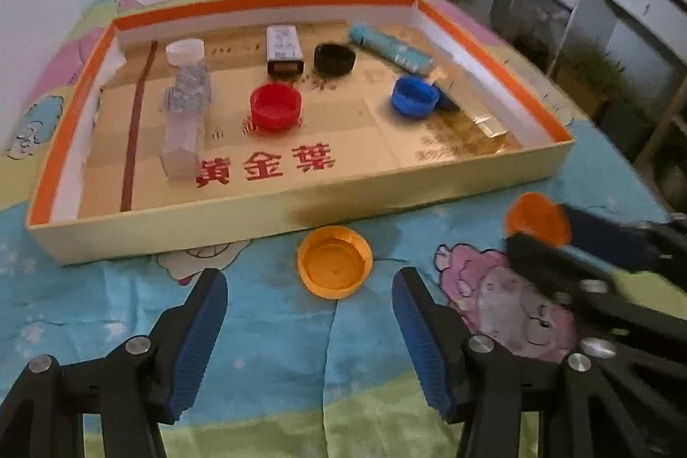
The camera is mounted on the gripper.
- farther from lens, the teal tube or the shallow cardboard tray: The teal tube
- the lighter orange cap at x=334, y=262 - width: 3.2 cm
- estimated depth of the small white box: 24.3 cm
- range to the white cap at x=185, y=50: 24.5 cm
